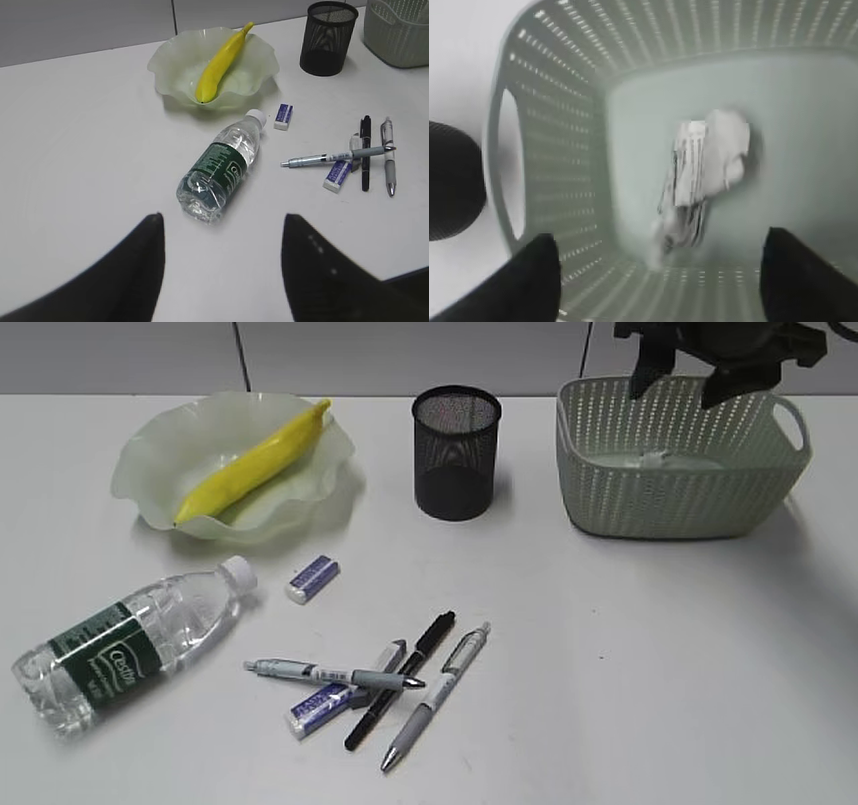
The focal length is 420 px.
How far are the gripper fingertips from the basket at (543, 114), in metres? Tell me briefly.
Looks like 0.119 m.

